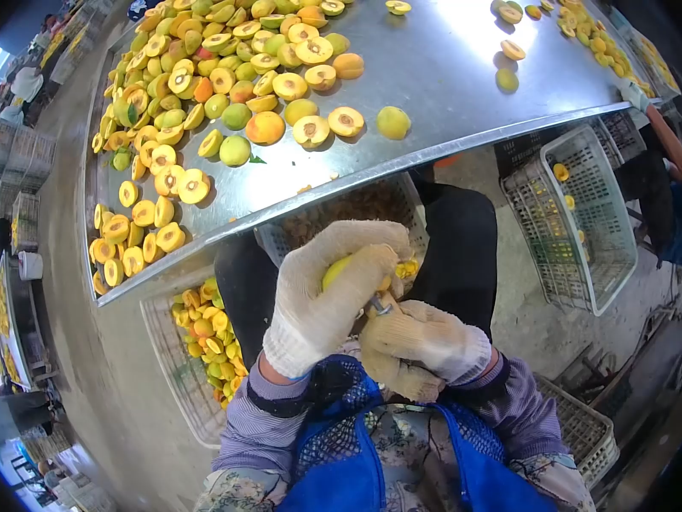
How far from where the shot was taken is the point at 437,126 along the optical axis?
413 mm

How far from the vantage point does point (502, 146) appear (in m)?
0.746

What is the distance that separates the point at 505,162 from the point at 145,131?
1073 millimetres

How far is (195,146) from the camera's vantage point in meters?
0.458

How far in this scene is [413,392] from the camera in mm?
177

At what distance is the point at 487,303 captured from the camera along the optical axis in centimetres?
38.9

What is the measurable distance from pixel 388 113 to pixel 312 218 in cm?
39.1

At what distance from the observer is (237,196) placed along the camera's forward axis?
45.0 centimetres

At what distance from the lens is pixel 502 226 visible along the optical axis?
2.501 feet

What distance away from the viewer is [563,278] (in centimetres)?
59.5

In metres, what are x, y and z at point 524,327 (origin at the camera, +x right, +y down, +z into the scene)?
(0.646, 0.258, 0.733)

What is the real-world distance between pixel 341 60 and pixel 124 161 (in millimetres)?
583

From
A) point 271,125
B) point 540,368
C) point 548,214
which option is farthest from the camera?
point 540,368

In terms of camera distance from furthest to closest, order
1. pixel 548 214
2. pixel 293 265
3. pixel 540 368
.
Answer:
1. pixel 540 368
2. pixel 548 214
3. pixel 293 265

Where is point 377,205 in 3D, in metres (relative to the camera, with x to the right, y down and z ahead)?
(0.102, -0.142, 0.729)

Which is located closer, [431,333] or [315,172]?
[431,333]

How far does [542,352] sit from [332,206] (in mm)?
909

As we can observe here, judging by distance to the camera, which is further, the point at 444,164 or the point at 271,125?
the point at 444,164

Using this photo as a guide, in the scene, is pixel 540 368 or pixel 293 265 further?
pixel 540 368

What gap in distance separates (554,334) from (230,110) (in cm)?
118.9

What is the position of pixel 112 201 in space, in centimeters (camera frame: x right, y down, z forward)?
(-60.9, -13.9, 48.9)

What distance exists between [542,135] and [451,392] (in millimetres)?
1031

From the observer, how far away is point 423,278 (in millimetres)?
425
